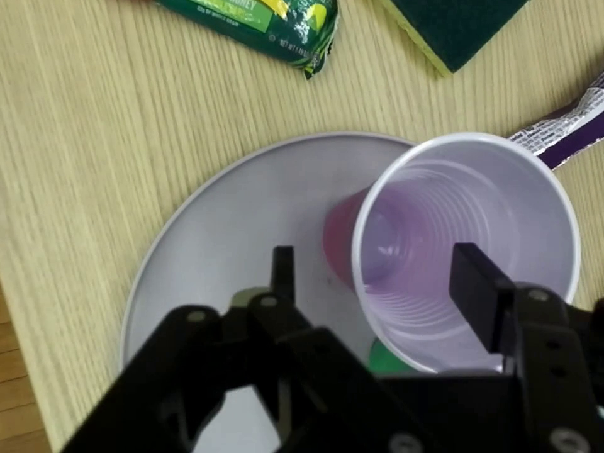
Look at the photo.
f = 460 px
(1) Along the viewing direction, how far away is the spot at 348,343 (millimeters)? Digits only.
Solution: 293
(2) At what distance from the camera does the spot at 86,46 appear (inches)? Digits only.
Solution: 10.1
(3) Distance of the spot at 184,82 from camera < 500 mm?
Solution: Yep.
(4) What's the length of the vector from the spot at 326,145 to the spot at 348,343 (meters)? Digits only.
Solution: 0.125
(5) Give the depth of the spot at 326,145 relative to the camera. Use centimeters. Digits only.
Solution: 28.0
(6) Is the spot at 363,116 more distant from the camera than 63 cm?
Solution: Nope.
